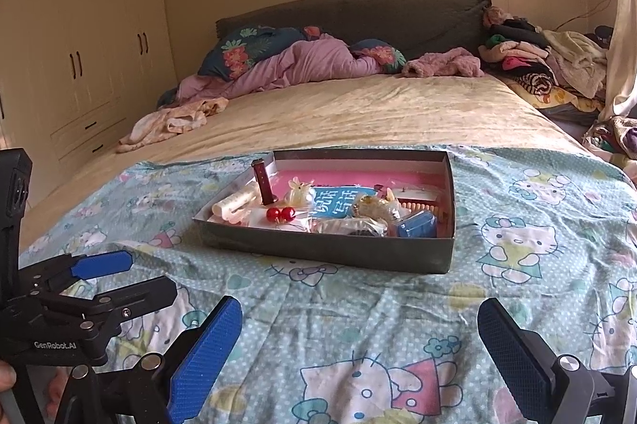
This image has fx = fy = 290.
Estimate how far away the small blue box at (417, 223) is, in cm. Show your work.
Real size ≈ 4.2 cm
Endpoints: (395, 223), (436, 223)
Size in pixels = 436 - 395 = 41 px
Distance = focal length * real size / size in pixels = 290 * 4.2 / 41 = 29.7 cm
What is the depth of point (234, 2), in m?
1.841
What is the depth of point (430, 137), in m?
0.591
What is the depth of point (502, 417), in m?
0.146
